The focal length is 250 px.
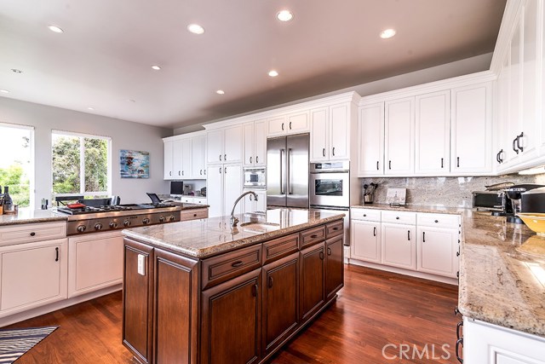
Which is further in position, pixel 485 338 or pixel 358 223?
pixel 358 223

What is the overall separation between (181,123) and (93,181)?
8.66 ft

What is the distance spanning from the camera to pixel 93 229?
2664mm

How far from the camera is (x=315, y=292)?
2248 millimetres

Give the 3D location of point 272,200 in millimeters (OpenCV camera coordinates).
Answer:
(-8, 343, 4621)

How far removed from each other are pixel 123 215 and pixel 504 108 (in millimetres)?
4046

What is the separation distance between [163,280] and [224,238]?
0.43 metres

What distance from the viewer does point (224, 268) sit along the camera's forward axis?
1408mm

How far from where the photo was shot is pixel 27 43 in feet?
9.89

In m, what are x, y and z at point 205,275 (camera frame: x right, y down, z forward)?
(-0.35, 0.49, 1.31)

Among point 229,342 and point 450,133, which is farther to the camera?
point 450,133

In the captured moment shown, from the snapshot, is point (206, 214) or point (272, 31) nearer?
point (272, 31)

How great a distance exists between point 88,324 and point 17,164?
186 inches

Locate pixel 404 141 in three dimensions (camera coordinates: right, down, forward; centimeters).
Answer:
(192, -59, 365)

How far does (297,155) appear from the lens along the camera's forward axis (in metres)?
4.33

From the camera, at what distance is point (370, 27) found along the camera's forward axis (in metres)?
2.67

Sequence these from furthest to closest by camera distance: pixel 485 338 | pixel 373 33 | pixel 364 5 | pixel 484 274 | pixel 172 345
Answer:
pixel 373 33
pixel 364 5
pixel 172 345
pixel 484 274
pixel 485 338

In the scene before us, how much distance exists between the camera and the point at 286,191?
14.5ft

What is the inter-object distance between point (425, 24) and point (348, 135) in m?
1.58

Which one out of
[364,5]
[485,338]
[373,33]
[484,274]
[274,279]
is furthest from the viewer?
[373,33]

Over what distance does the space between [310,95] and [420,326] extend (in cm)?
396

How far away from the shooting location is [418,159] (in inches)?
140

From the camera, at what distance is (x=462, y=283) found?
2.77 ft
